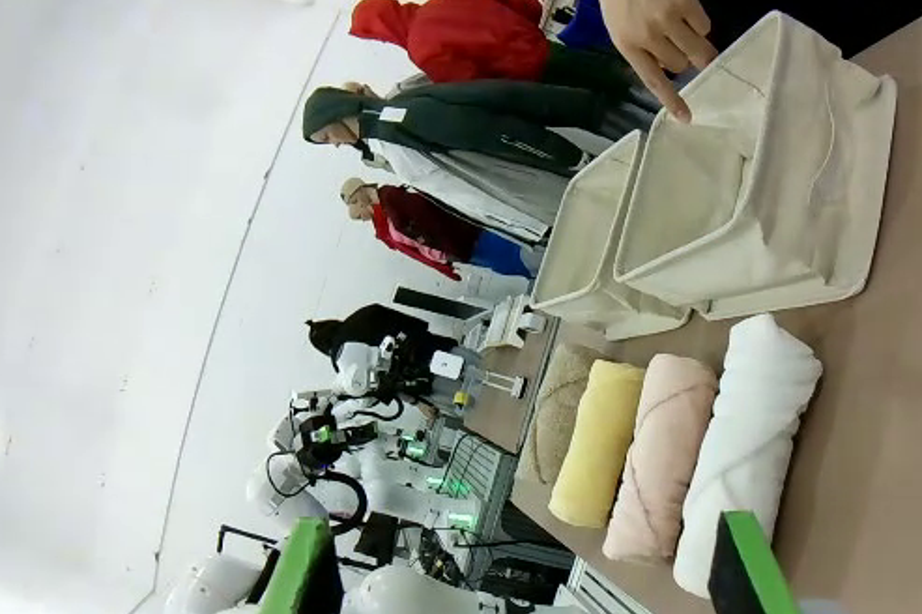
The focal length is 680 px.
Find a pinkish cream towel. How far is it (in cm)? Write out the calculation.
Pixel: (677, 388)
Edges: (636, 561), (687, 357)
Size in pixels = sqrt((687 - 636)^2 + (561 - 357)^2) = 210 px
Real size: about 20.9 cm
Depth = focal length * real size / size in pixels = 680 * 20.9 / 210 = 67.7 cm
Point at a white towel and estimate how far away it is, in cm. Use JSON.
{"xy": [769, 379], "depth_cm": 50.9}
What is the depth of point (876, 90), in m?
0.536
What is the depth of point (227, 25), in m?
4.483
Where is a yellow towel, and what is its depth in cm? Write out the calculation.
Pixel: (586, 485)
Edges: (573, 525), (623, 364)
Size in pixels = sqrt((623 - 573)^2 + (525 - 364)^2) = 169 px
Real size: about 20.9 cm
Depth = focal length * real size / size in pixels = 680 * 20.9 / 169 = 84.1 cm
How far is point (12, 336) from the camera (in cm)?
377.1
